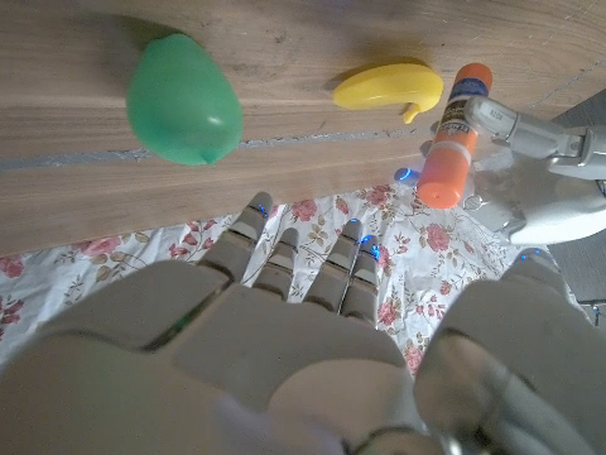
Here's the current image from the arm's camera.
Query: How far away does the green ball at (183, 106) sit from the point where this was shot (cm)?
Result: 17.4 cm
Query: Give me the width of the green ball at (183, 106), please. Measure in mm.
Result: 65 mm
